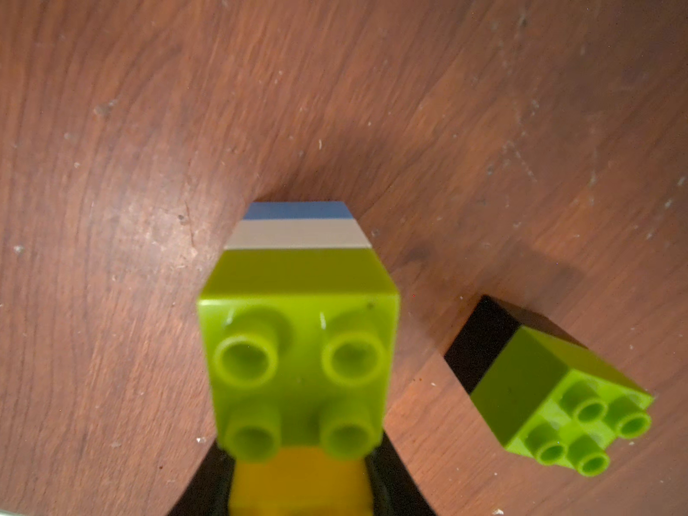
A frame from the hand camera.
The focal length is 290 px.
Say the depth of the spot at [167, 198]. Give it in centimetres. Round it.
Approximately 9 centimetres.
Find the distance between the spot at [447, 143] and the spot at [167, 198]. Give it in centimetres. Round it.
About 9 centimetres.
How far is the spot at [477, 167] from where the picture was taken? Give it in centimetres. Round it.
Approximately 10 centimetres.
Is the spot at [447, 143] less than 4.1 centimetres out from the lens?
No
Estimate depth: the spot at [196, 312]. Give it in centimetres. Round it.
10 centimetres.
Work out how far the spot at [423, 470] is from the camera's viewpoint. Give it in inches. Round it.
Somewhere near 6 inches.
